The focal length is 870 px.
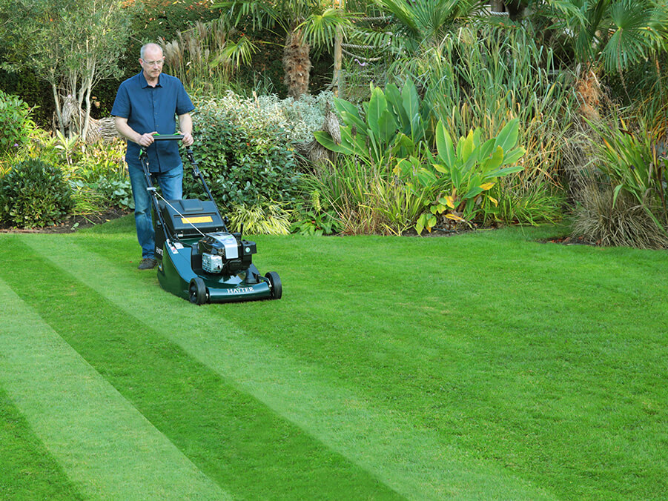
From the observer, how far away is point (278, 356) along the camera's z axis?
429 centimetres

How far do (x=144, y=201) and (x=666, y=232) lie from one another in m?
4.20

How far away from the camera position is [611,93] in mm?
10149

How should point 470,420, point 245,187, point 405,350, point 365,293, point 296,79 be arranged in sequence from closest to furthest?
point 470,420 → point 405,350 → point 365,293 → point 245,187 → point 296,79

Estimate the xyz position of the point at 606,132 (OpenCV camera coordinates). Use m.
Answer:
(2.40, -1.05, 8.05)

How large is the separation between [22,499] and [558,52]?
8.88 meters

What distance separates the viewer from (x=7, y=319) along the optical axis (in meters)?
4.87

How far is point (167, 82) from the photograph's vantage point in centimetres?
623

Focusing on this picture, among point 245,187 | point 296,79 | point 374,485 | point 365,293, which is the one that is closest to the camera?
point 374,485

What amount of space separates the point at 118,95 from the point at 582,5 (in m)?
5.40

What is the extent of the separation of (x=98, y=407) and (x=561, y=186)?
687cm

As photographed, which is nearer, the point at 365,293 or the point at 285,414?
the point at 285,414

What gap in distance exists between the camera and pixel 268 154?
8.60 metres

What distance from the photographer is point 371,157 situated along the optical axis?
8.72 meters

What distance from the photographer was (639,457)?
10.5 ft

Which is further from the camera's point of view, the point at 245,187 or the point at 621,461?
the point at 245,187

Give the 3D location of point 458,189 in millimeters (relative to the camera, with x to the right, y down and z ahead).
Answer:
(1138, -564, 8218)

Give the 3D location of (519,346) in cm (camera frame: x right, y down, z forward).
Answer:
(93, 49, 454)

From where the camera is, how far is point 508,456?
10.4ft

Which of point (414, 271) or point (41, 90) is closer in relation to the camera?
point (414, 271)

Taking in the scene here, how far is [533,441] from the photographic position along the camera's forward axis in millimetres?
3299

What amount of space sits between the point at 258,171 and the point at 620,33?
12.8ft

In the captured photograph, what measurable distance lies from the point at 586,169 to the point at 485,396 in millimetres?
5292
